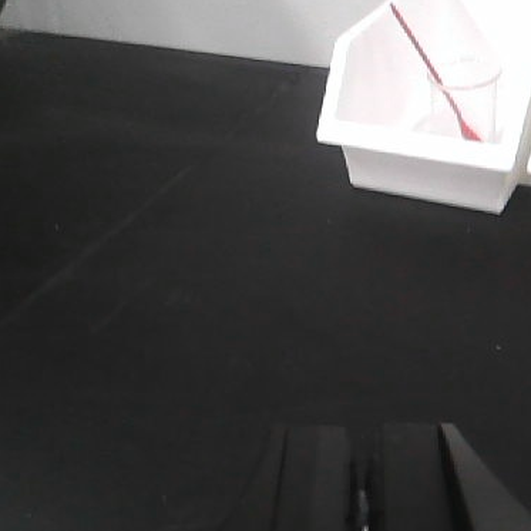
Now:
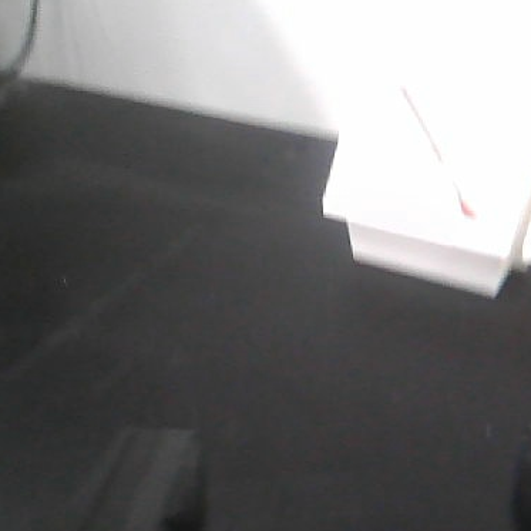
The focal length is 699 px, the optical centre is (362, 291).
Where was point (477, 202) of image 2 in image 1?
[478, 120]
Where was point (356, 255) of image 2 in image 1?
[354, 180]
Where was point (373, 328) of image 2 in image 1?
[375, 253]
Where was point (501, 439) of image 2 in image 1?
[511, 354]
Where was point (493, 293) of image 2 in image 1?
[497, 209]
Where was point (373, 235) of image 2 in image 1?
[371, 159]
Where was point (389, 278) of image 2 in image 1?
[389, 203]
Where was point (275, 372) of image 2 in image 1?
[275, 303]
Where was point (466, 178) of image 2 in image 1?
[464, 93]
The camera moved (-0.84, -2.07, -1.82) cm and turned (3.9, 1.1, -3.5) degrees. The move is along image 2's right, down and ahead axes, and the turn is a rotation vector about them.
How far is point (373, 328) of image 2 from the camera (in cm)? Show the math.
Match in image 1: (375, 253)
Lens distortion: small
Corrected for the turn = (375, 253) rotated by (-3.9, -1.1, 3.5) degrees = (362, 301)
Disparity in y = 301 - 328 = -27 px
Pixels from centre = 301 - 291 = 10 px
Depth = (focal length × move down - pixels from centre × move ahead) / disparity = (699 × (-2.07) - 10 × (-1.82)) / (-27) = (-1446.93 - (-18.2)) / (-27) = -1428.73 / (-27) = 52.9 cm
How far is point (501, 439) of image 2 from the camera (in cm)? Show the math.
Match in image 1: (511, 354)
Lens distortion: small
Corrected for the turn = (511, 354) rotated by (-3.9, -1.1, 3.5) degrees = (493, 411)
Disparity in y = 411 - 439 = -28 px
Pixels from centre = 411 - 291 = 120 px
Depth = (focal length × move down - pixels from centre × move ahead) / disparity = (699 × (-2.07) - 120 × (-1.82)) / (-28) = (-1446.93 - (-218.4)) / (-28) = -1228.53 / (-28) = 43.9 cm
